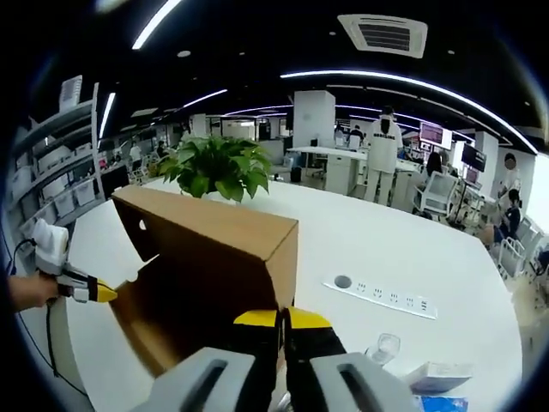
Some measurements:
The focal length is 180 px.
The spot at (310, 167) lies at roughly 435 centimetres from the camera.
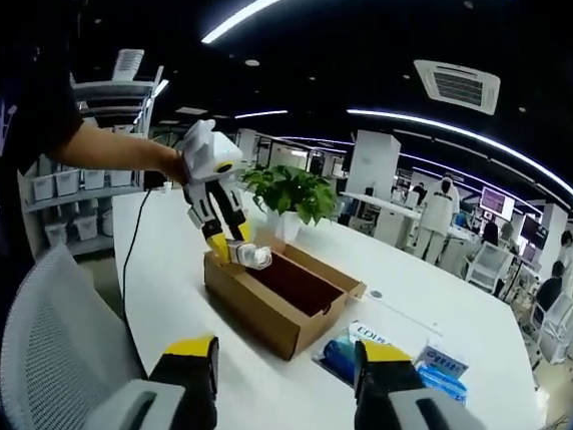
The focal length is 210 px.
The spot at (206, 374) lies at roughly 6 centimetres from the camera.
